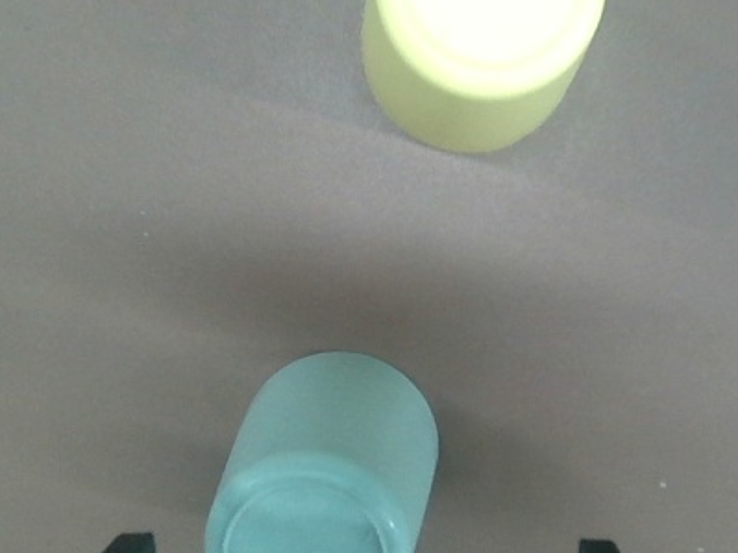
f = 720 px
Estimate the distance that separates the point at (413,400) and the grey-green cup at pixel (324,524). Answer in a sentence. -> The segment joining the point at (413,400) and the grey-green cup at pixel (324,524) has a length of 7.6 centimeters.
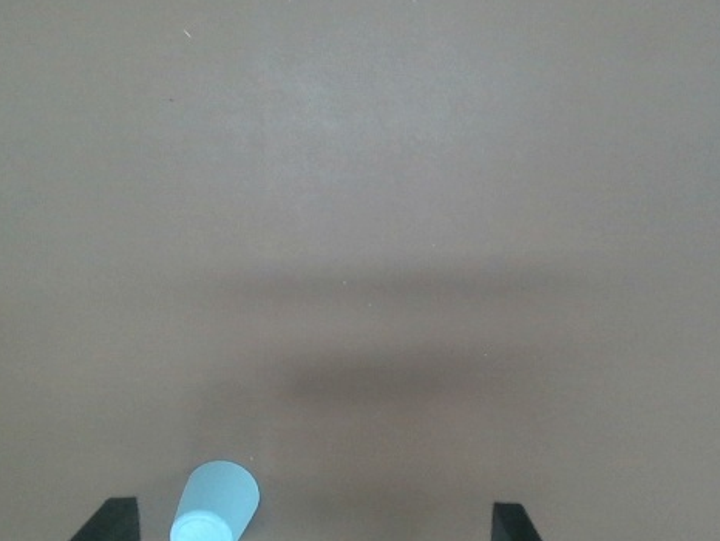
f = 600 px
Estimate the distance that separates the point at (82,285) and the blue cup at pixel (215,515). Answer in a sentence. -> The segment joining the point at (82,285) and the blue cup at pixel (215,515) has a length of 25.0 centimeters.
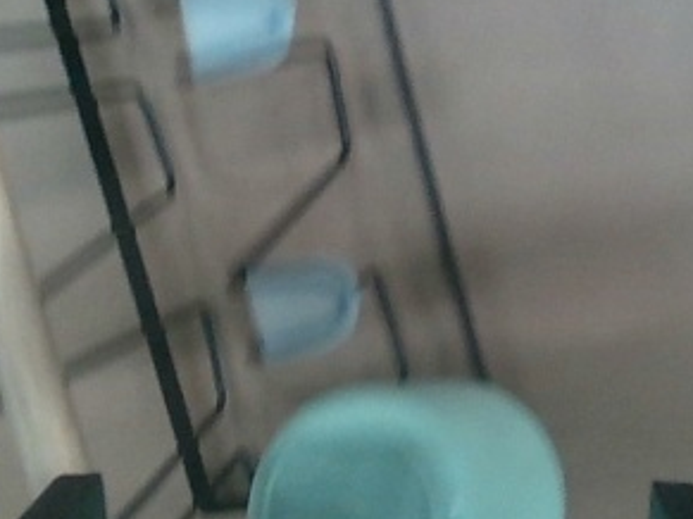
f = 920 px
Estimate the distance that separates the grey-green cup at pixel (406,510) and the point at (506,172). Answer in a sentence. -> The segment joining the grey-green cup at pixel (406,510) and the point at (506,172) has a length of 14.9 centimeters.
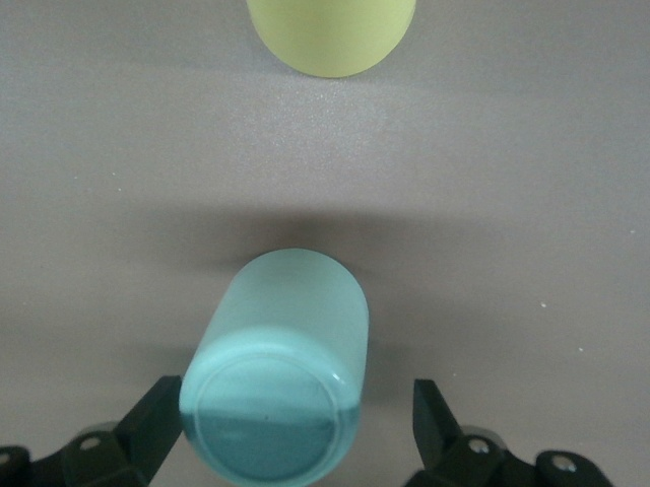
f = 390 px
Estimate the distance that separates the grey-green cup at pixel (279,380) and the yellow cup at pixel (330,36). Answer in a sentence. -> The segment joining the grey-green cup at pixel (279,380) and the yellow cup at pixel (330,36) has a length of 11.8 centimeters.
